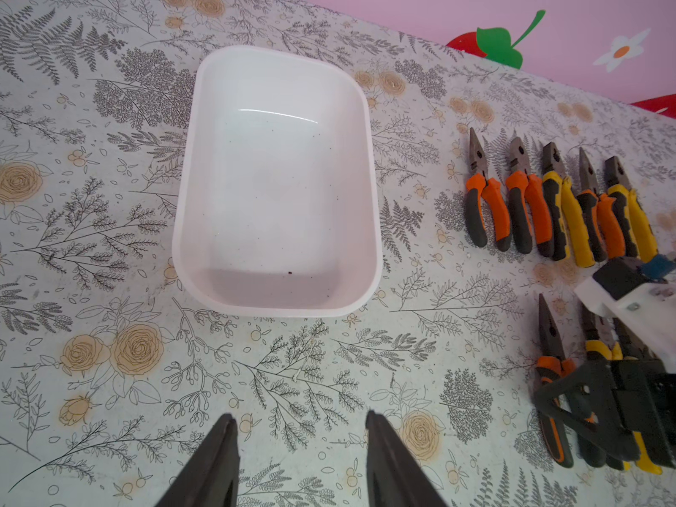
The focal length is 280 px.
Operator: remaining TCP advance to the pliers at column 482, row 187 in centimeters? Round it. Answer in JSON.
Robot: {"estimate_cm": 27}
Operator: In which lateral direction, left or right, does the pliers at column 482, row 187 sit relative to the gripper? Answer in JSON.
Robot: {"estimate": "right"}
